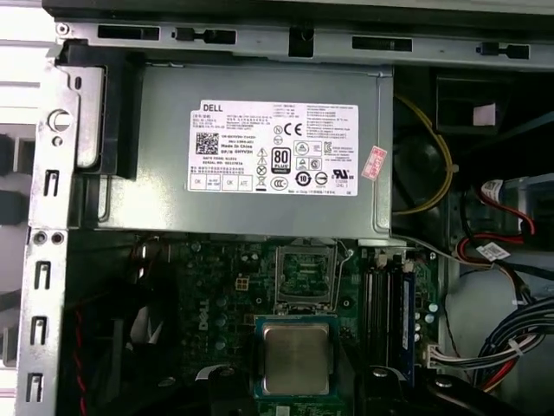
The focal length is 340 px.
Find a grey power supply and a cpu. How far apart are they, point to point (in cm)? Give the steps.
Grey power supply: pixel (260, 147), depth ≈ 15.7 cm
Cpu: pixel (296, 357), depth ≈ 15.2 cm
Offset in the image plane ≈ 9.6 cm
Depth offset = 15.7 - 15.2 = 0.5 cm
Straight-line distance = √(offset in the image plane² + depth offset²) = √(9.6² + 0.5²) = 9.6 cm
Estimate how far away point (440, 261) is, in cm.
30.7
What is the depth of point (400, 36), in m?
0.151
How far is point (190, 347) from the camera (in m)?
0.290
